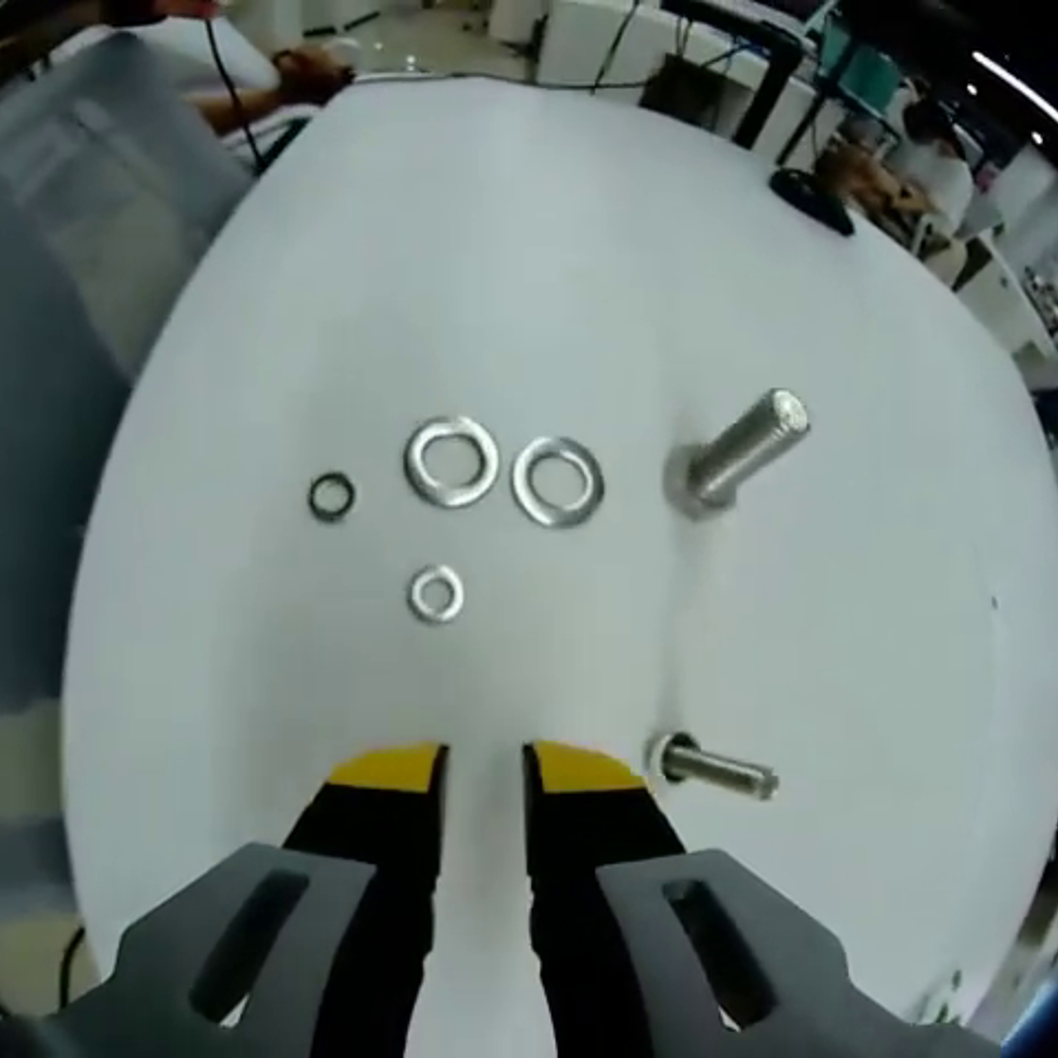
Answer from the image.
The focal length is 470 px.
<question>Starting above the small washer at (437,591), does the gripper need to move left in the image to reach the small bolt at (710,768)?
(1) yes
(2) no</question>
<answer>2</answer>
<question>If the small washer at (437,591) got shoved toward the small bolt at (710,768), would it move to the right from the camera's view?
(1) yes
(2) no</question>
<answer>1</answer>
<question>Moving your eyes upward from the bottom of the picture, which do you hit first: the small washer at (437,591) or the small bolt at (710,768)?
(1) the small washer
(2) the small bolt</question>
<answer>2</answer>
